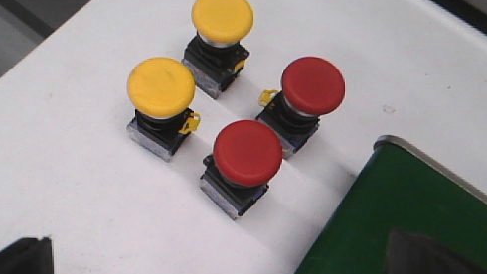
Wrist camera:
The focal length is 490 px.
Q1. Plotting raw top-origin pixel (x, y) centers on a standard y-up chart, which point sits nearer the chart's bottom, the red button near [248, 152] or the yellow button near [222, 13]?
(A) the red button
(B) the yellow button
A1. (B)

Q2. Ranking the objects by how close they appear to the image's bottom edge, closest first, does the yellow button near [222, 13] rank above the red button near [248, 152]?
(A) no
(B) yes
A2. (A)

